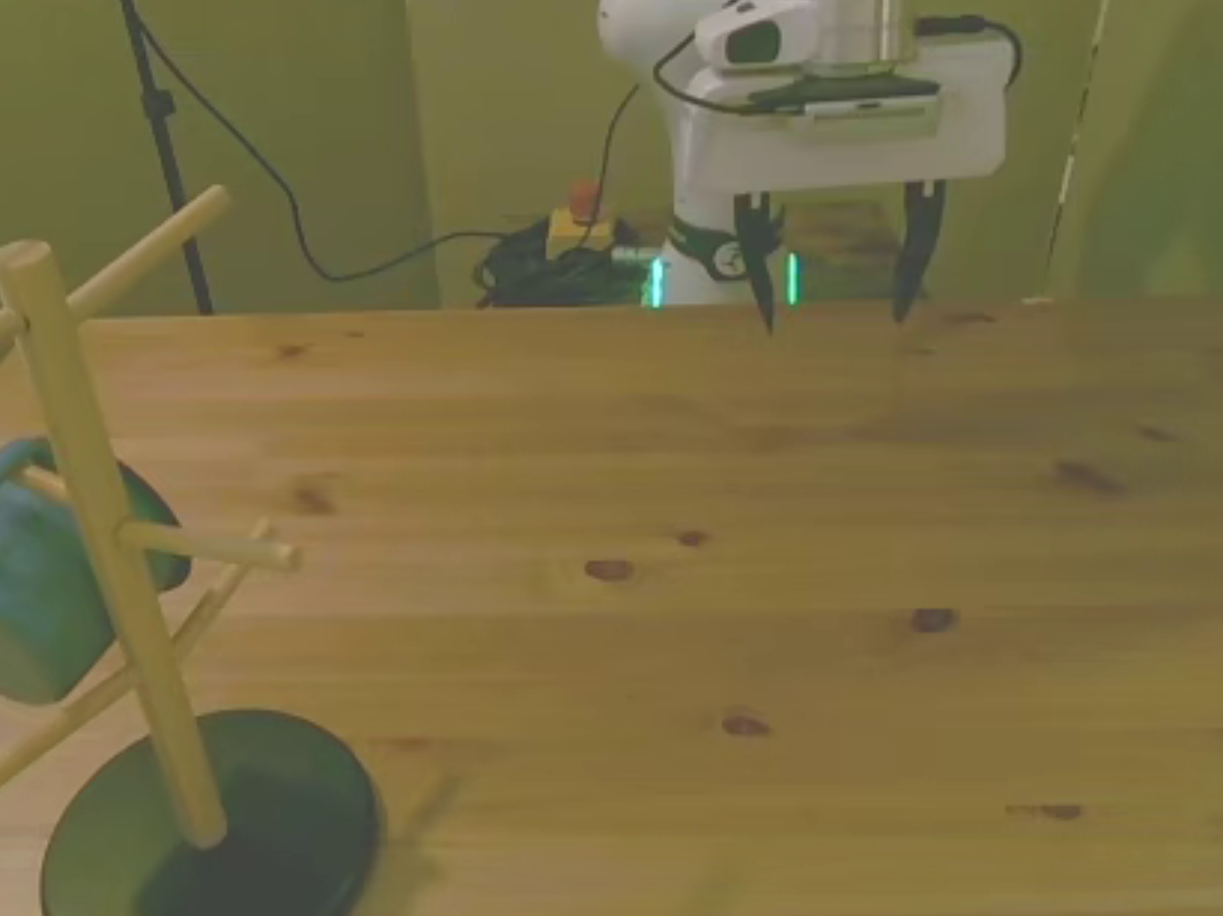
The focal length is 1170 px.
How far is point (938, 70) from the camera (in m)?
0.690
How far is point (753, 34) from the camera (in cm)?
66.8
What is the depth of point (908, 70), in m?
0.690
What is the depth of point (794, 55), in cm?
66.9
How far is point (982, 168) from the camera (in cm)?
71.7
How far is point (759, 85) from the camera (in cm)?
68.6
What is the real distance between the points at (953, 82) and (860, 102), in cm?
5.4
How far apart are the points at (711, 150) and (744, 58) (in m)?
0.061
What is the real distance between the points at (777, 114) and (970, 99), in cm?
11.4
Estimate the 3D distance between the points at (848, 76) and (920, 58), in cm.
4.7
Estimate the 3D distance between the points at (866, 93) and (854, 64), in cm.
3.7
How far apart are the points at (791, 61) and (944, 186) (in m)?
0.135
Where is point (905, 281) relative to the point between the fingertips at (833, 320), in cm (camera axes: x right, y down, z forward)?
4.0, -2.4, -2.4
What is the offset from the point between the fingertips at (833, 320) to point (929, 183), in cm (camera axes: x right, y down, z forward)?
4.6, -8.2, -5.4
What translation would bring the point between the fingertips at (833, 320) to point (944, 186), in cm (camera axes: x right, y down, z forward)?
5.6, -8.0, -5.3
